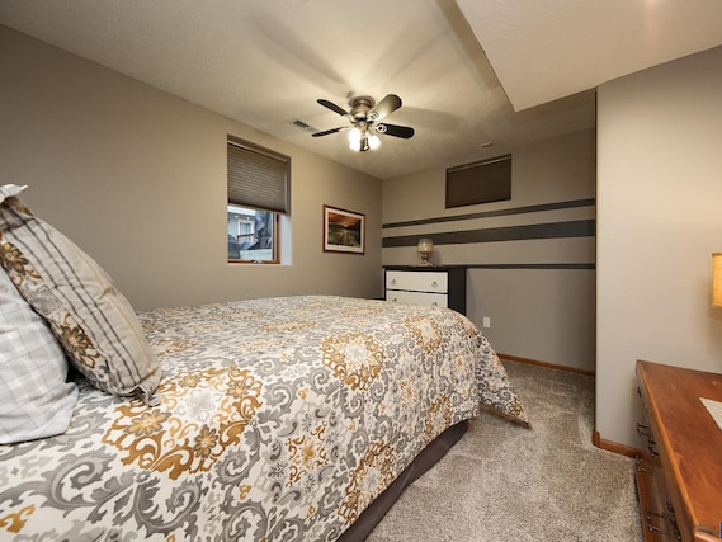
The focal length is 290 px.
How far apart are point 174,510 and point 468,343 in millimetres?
1586

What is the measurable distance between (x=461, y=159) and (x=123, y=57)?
3289mm

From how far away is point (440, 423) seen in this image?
1.57 m

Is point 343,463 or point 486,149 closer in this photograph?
point 343,463

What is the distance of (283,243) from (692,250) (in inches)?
126

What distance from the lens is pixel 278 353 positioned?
39.9 inches

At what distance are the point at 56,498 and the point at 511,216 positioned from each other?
3.77 metres

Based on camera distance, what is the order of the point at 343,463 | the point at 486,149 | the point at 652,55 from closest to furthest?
the point at 343,463
the point at 652,55
the point at 486,149

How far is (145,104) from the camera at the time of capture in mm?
2321

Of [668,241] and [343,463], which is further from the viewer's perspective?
[668,241]

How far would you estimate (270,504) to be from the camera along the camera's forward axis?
32.6 inches

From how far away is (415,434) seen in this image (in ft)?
4.59

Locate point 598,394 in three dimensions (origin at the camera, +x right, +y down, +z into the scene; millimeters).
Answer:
(1453, 751, 1746)

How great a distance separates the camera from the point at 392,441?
1266 mm

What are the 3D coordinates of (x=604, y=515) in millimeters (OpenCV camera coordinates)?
(1071, 1073, 1253)

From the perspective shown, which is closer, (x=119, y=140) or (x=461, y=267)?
(x=119, y=140)

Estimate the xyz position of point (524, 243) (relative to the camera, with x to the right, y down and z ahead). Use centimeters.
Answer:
(186, -31, 327)

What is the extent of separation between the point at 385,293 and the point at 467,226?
136 centimetres

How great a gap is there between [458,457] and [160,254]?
2.59 m

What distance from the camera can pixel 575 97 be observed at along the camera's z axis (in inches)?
91.5

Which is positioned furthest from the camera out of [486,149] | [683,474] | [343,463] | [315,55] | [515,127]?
[486,149]

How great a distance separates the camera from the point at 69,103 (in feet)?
6.62

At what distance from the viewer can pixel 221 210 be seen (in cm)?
277
